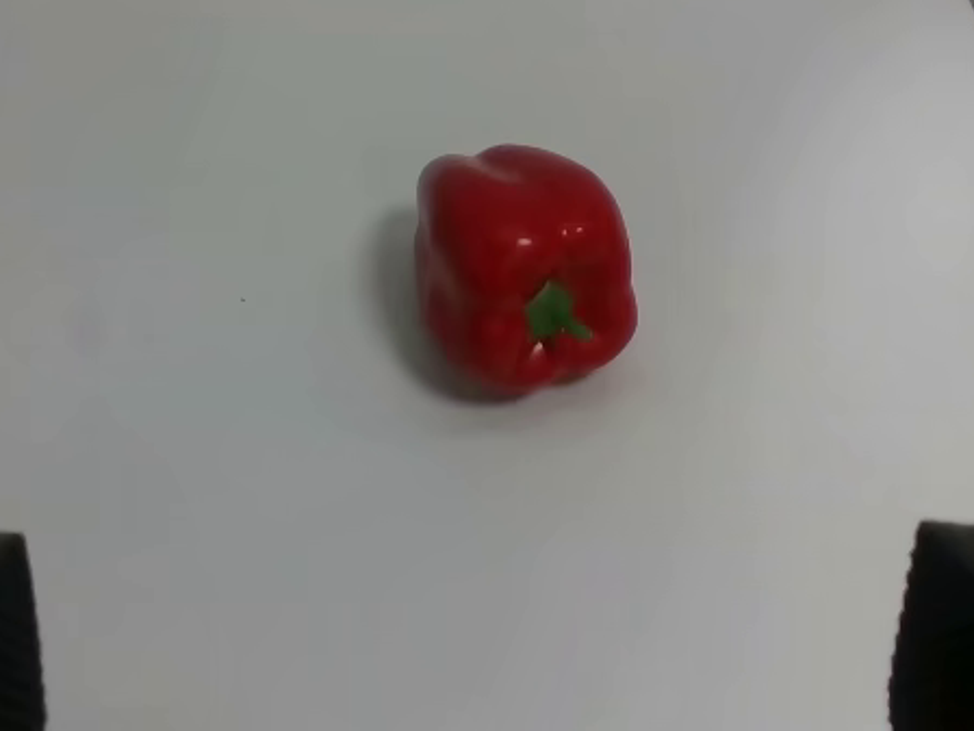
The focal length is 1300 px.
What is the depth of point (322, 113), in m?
0.56
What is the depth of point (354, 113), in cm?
56.1
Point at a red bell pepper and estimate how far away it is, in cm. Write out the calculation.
Location: (528, 298)
Opposite edges: (508, 144), (539, 389)
Span in pixels = √((539 - 508)² + (389 - 144)²) = 247 px
Actual span ≈ 9.1 cm
Distance = focal length · actual span / span in pixels = 1300 · 9.1 / 247 = 47.9 cm
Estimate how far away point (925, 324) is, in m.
0.48
